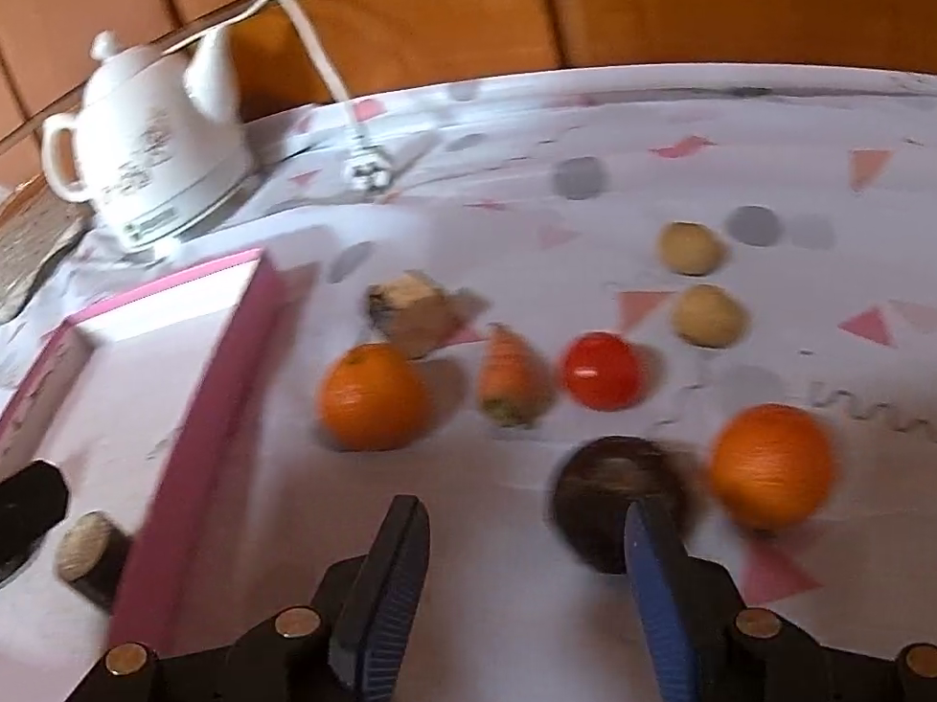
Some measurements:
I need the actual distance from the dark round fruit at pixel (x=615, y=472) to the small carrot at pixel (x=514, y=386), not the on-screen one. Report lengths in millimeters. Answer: Around 57 millimeters.
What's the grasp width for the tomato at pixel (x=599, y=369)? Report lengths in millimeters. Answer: About 30 millimeters.
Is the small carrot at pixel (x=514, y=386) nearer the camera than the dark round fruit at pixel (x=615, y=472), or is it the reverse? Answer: The dark round fruit is the nearer one.
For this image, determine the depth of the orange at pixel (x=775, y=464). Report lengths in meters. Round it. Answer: I'd estimate 0.15 meters.
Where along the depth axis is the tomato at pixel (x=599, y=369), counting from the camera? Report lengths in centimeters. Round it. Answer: Looks like 21 centimeters.
